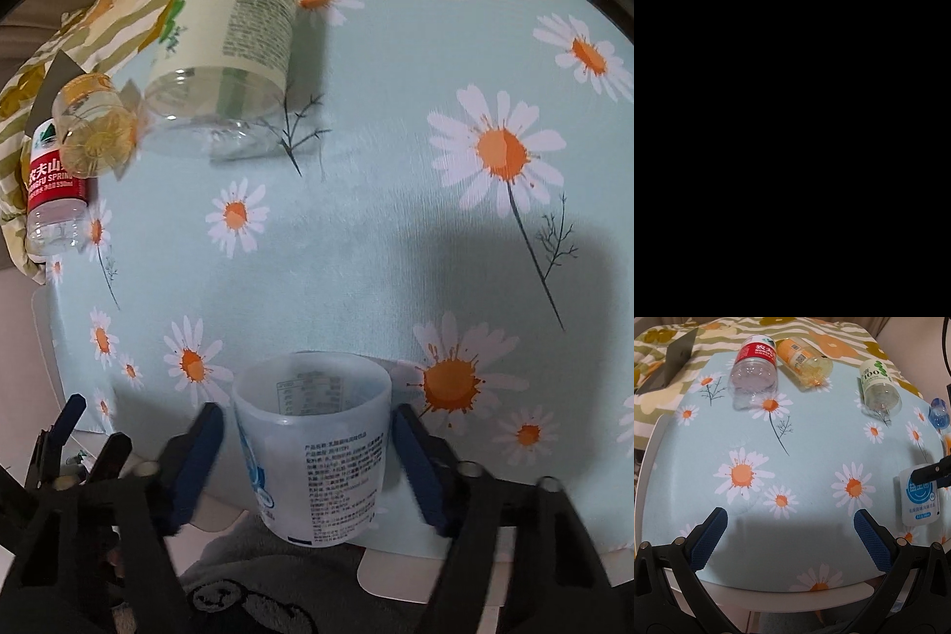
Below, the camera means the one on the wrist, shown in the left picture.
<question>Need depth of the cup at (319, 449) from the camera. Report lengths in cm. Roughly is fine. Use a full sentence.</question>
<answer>Looking through the camera, the cup at (319, 449) is about 9 cm away.</answer>
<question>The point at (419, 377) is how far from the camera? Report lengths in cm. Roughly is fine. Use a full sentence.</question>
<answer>In this image, the depth of the point at (419, 377) is roughly 13 cm.</answer>
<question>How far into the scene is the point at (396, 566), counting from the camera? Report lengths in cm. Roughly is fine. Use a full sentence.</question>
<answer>The camera is separated from the point at (396, 566) by 15 cm.</answer>
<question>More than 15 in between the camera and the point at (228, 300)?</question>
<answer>nope</answer>
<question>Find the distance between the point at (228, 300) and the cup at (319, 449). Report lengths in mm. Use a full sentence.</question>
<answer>The straight-line distance between the point at (228, 300) and the cup at (319, 449) is 99 mm.</answer>
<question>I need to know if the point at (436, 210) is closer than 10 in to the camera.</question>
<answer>yep</answer>
